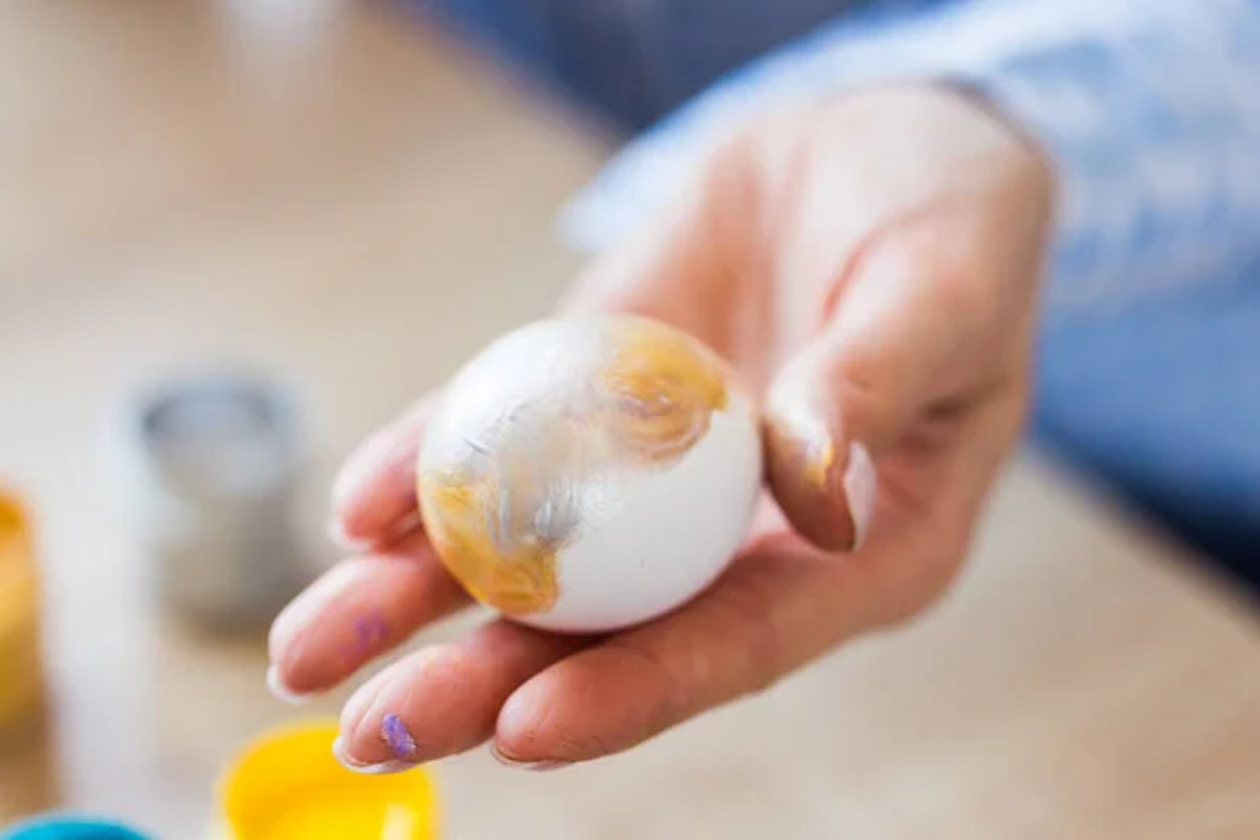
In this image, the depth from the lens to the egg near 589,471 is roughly 34 centimetres.
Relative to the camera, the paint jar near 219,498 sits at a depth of 41 centimetres.
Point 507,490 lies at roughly 34 centimetres from the camera.
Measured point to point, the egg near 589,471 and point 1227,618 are 15 centimetres apart.
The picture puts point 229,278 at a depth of 50 centimetres.
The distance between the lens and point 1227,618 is 44 centimetres.
